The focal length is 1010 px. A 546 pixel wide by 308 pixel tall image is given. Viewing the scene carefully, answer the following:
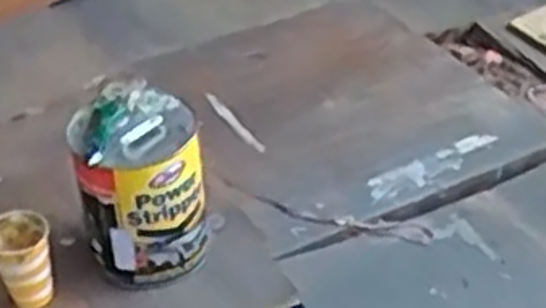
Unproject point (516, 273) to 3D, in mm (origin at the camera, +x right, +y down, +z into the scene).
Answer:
(333, 163, 1405)

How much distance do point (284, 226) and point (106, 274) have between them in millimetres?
264

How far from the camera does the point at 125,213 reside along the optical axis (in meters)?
1.260

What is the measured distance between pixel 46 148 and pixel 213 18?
55.5cm

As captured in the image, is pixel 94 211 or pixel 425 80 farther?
pixel 425 80

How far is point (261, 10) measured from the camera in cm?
203.0

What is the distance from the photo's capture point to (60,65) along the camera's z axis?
1.810 meters

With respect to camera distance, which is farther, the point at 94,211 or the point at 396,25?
the point at 396,25

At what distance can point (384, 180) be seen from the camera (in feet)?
5.032

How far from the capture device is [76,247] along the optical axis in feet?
4.554

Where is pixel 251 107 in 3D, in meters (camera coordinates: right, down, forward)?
(-0.036, -0.079, 1.729)

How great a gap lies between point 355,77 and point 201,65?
0.284 metres

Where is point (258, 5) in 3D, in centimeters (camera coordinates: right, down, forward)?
(-3.0, -30.1, 205.1)

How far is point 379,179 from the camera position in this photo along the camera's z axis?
153.8 cm

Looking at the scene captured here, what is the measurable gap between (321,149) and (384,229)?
0.727ft

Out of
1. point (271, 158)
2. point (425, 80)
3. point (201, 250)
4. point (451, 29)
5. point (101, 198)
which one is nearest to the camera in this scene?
point (101, 198)

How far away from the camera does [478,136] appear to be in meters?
1.620

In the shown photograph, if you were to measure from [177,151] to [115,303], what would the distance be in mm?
233

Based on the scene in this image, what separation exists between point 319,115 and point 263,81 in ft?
0.481

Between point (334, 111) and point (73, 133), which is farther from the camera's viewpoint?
point (334, 111)

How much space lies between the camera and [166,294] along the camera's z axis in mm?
1355

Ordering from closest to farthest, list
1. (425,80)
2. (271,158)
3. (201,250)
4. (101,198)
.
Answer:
1. (101,198)
2. (201,250)
3. (271,158)
4. (425,80)

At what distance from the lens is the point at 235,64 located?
186.8 cm
